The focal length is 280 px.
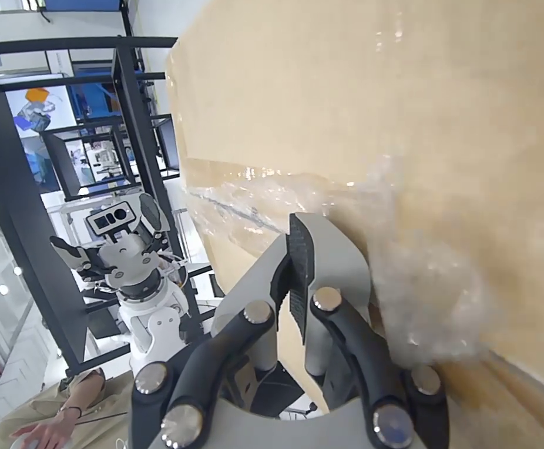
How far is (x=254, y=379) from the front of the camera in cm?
8.2

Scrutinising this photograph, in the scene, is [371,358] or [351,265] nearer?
[371,358]

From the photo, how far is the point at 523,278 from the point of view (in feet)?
0.201

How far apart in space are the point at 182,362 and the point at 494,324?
84mm

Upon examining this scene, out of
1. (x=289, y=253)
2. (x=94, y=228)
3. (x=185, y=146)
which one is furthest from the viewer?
(x=94, y=228)

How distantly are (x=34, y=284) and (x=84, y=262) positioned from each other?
42.6 centimetres

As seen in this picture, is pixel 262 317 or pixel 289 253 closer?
pixel 262 317

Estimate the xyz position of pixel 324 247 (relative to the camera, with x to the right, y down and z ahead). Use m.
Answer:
(0.016, 0.009, 0.091)

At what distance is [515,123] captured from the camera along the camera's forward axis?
5.4cm

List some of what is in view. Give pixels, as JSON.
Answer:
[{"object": "crumpled clear tape", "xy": [434, 292]}]

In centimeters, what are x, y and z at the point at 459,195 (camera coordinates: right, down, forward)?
(4.9, -0.7, 6.9)

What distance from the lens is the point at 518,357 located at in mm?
66

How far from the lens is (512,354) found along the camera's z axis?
2.65 inches

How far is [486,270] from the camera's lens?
0.069 meters

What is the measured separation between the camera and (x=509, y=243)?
0.062 metres

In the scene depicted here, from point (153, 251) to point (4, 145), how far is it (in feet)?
1.956

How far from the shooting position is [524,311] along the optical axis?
6.2cm

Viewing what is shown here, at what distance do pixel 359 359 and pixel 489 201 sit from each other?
0.050m
